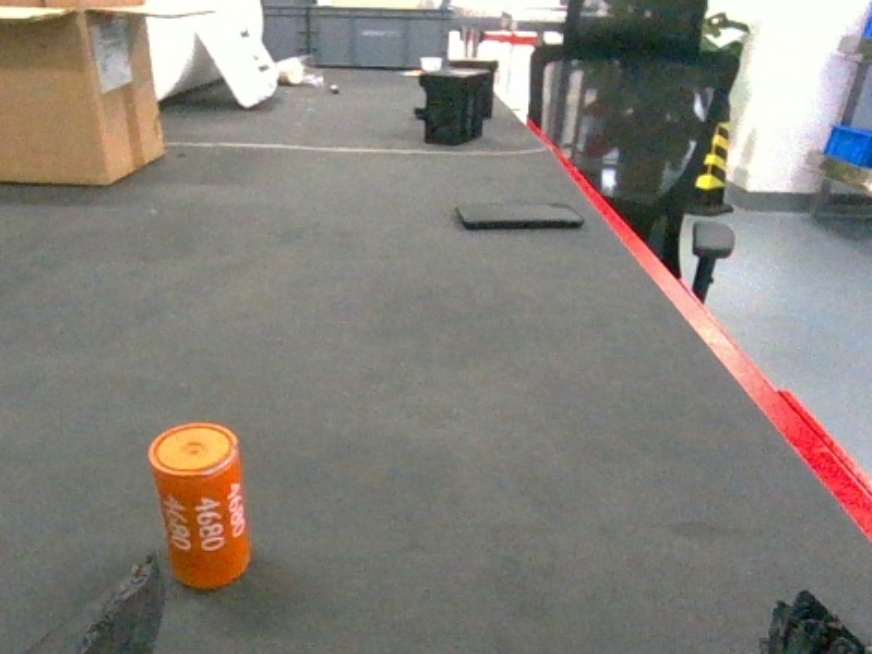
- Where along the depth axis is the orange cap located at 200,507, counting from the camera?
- Roughly 37.1 centimetres.
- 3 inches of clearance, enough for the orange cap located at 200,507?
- Yes.
